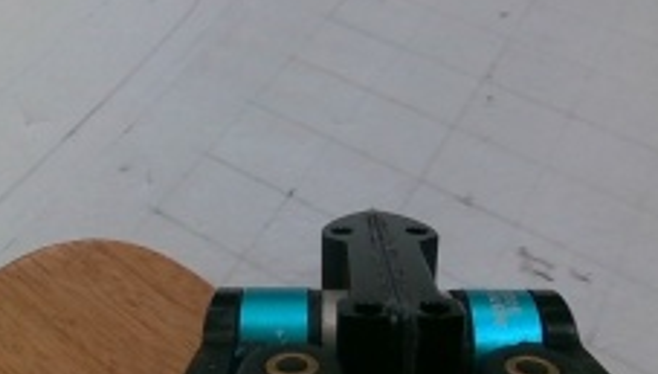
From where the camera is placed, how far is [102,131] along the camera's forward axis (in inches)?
6.08

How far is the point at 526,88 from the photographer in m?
0.169

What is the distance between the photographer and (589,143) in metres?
0.158

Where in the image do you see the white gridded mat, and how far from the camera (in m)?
(572, 65), 0.175 m

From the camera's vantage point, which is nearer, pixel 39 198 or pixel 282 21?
pixel 39 198

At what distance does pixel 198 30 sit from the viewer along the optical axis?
17.8 cm

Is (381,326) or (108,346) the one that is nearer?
(381,326)

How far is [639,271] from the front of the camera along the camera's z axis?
0.448 ft

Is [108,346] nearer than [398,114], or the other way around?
[108,346]

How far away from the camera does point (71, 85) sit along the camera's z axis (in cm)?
16.4

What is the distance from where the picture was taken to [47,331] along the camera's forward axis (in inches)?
4.50

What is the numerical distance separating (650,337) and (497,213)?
4.1 cm

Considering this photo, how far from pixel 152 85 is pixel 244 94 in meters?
0.024

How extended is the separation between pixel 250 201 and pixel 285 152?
16 millimetres

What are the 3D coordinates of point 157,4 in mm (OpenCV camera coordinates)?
(-49, -52, 184)

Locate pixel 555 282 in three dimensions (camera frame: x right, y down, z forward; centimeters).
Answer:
(4.8, 2.0, 13.4)

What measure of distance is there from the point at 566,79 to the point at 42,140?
5.33 inches

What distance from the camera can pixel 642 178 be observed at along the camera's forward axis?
0.152 m
